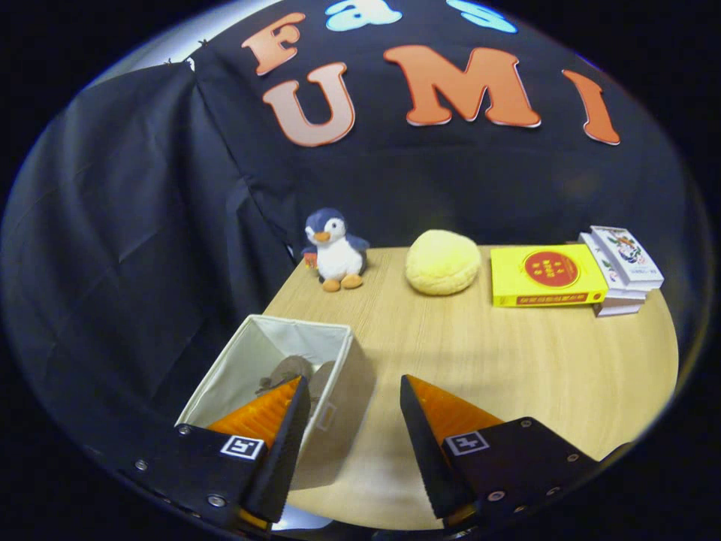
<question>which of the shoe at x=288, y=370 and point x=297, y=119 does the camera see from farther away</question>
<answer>Point x=297, y=119</answer>
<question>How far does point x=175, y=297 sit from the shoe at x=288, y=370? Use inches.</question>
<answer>Around 24.4 inches</answer>
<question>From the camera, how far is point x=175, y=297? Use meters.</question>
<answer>Around 0.689 meters</answer>
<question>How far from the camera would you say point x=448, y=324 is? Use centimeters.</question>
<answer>Around 45.9 centimeters</answer>
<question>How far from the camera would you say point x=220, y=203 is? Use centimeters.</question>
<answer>Around 85.5 centimeters</answer>
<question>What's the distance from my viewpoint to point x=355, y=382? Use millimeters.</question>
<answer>Around 301 millimeters</answer>
